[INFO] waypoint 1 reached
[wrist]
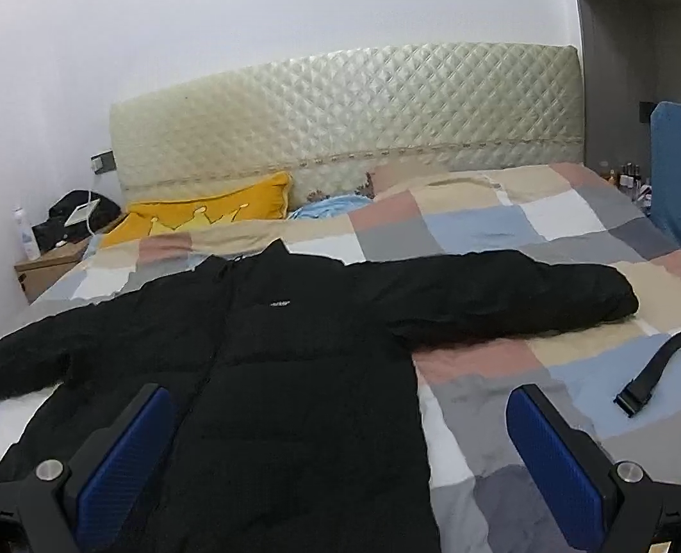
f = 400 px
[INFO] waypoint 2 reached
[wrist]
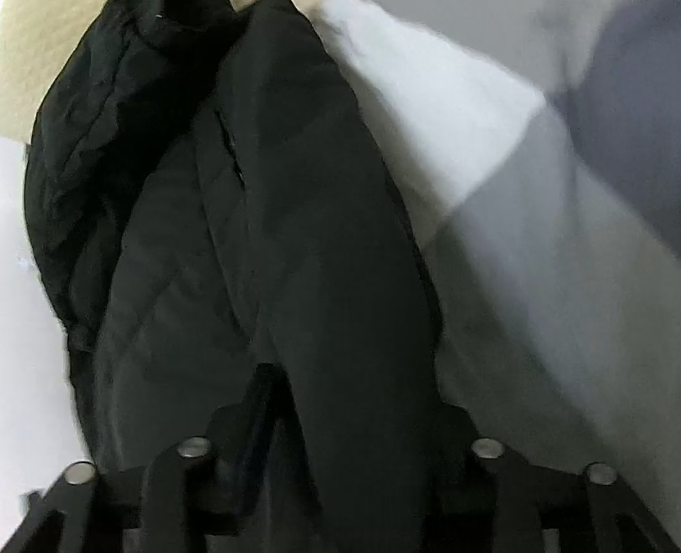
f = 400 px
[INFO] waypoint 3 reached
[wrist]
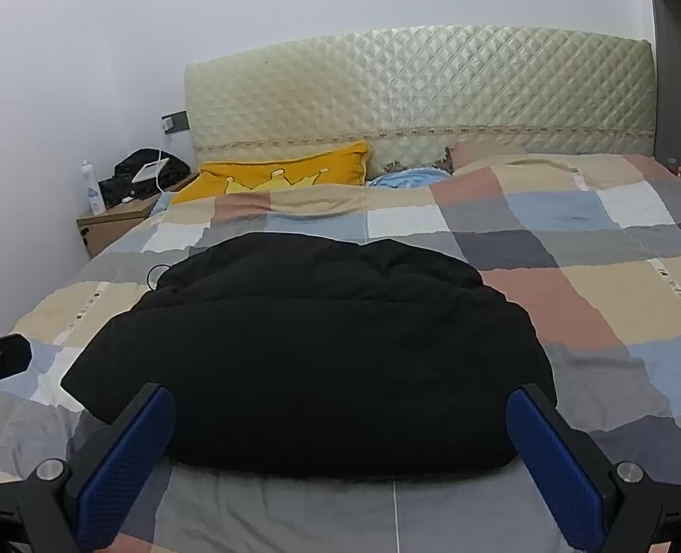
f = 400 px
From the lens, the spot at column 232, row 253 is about 513 mm away.
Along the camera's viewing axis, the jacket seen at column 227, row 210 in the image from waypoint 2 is 177 mm out.
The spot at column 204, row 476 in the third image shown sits 387 mm from the camera.
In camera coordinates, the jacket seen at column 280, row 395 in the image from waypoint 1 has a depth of 478 mm.
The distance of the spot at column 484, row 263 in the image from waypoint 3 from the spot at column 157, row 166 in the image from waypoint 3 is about 1406 mm.
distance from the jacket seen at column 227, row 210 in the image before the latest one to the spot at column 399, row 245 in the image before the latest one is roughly 97 mm
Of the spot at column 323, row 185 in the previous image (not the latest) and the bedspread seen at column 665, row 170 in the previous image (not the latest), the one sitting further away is the spot at column 323, row 185 in the previous image (not the latest).
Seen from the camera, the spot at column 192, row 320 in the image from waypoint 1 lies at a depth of 678 mm.
